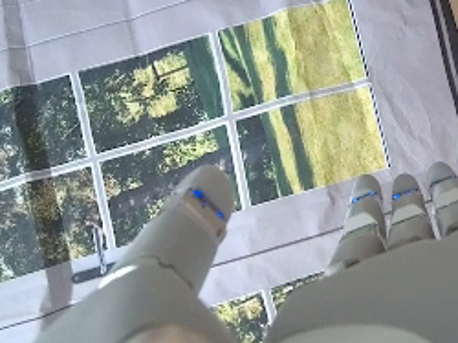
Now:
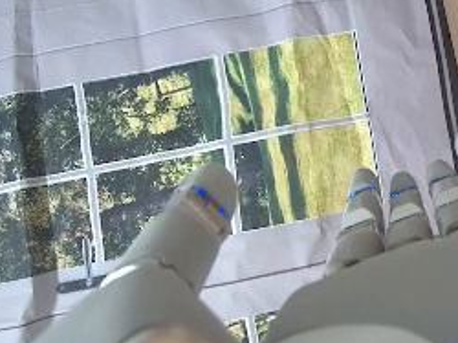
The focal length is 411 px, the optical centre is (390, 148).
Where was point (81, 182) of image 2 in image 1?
[86, 171]
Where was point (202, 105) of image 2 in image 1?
[201, 83]
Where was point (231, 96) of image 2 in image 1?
[229, 71]
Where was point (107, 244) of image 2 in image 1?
[117, 231]
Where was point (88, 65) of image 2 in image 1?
[83, 52]
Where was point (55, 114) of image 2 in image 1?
[54, 105]
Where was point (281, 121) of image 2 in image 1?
[281, 93]
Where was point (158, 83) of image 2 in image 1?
[154, 65]
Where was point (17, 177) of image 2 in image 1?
[21, 171]
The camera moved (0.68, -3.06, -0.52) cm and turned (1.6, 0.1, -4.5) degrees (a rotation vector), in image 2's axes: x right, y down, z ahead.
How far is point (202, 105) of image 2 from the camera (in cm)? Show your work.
In image 1: (201, 83)
Lens distortion: small, but non-square pixels can throw off triangulation
Depth ~ 56.3 cm
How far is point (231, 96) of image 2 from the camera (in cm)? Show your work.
In image 1: (229, 71)
Lens distortion: small, but non-square pixels can throw off triangulation
Depth ~ 56.2 cm
